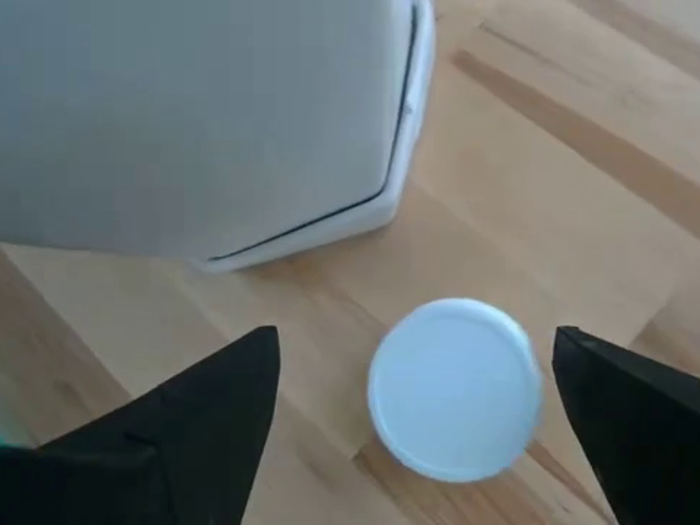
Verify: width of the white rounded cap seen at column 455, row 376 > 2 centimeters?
yep
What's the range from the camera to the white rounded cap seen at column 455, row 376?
around 95 millimeters
